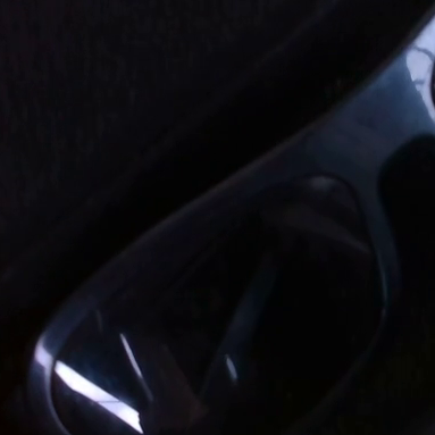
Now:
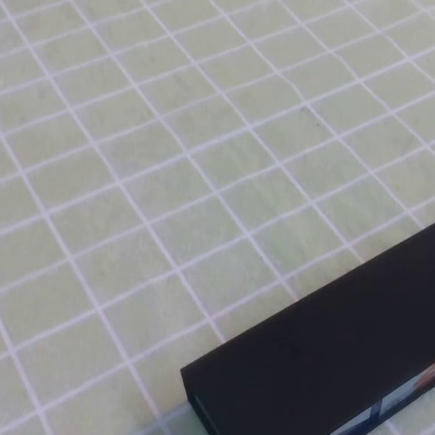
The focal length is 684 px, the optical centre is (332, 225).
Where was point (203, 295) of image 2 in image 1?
out of view
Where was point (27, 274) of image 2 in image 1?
out of view
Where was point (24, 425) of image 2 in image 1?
out of view
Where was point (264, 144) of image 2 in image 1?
out of view
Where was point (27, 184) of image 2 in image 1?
out of view
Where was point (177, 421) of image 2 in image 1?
out of view
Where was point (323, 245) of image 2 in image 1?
out of view
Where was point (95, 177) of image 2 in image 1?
out of view
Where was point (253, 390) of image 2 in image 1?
out of view
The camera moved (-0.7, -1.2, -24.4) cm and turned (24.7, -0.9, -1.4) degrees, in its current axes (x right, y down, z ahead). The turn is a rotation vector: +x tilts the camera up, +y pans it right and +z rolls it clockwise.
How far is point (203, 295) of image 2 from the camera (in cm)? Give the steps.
Match in image 1: out of view, so can't triangulate
Estimated depth: about 38.9 cm
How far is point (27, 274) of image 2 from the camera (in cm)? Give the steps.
Match in image 1: out of view, so can't triangulate
Estimated depth: about 40.1 cm
